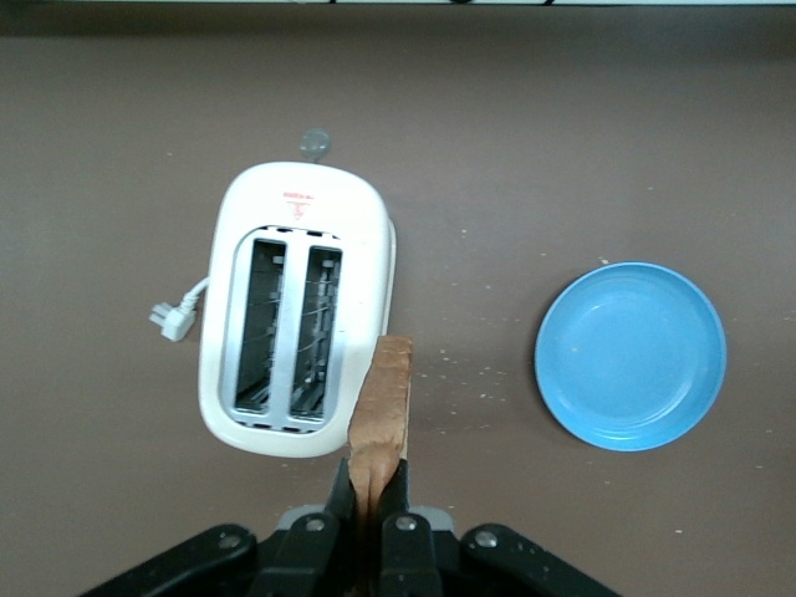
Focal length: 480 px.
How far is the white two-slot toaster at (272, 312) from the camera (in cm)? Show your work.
Actual size: about 21.4 cm
Edge pixels: (225, 442), (325, 167)
Size in pixels = sqrt((325 - 225)^2 + (442 - 167)^2) = 293 px
Depth = focal length * actual size / size in pixels = 480 * 21.4 / 293 = 35.1 cm
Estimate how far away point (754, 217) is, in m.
0.52
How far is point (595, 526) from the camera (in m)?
0.53
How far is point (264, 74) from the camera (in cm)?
50.2
